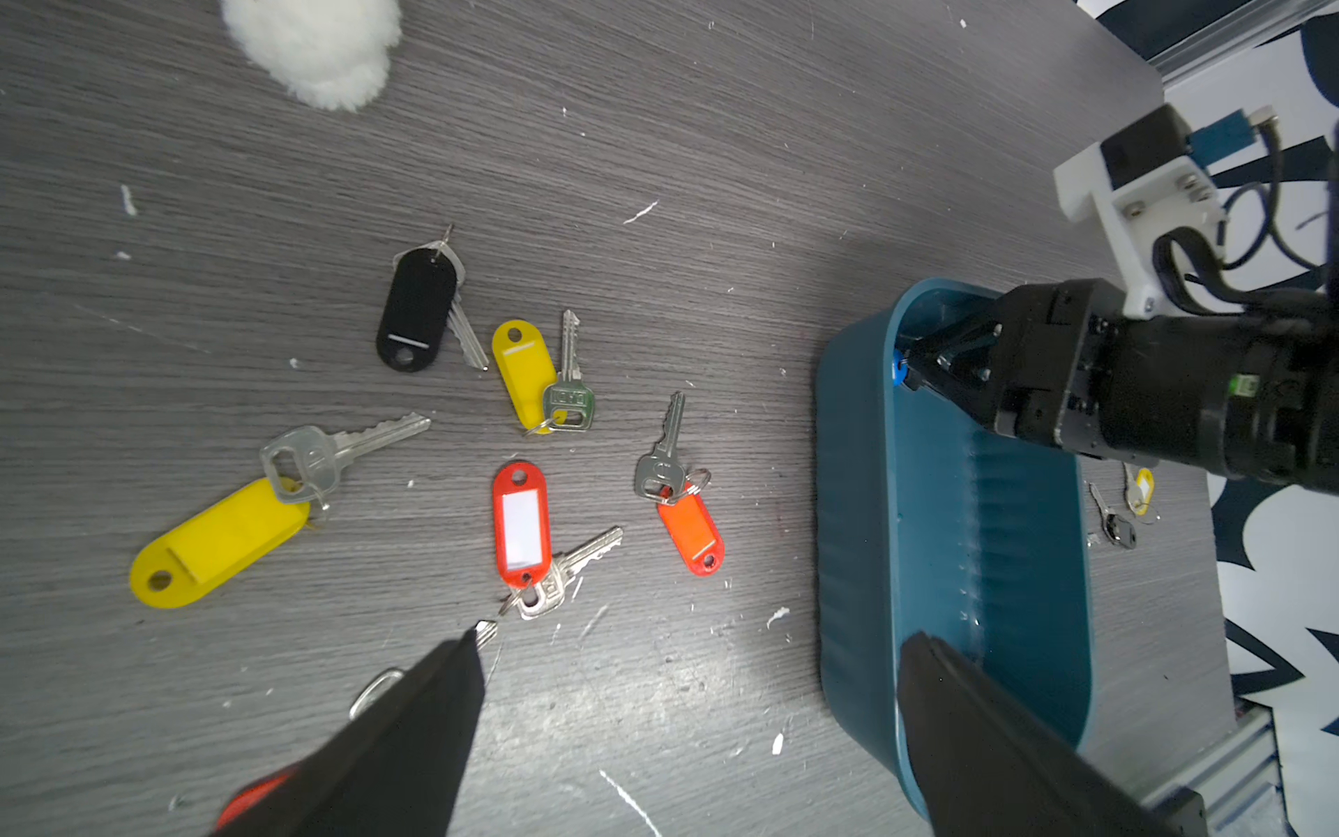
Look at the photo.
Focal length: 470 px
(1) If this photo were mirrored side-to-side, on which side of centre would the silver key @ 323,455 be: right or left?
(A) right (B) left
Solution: (A)
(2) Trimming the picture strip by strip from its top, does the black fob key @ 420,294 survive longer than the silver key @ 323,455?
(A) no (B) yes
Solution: (A)
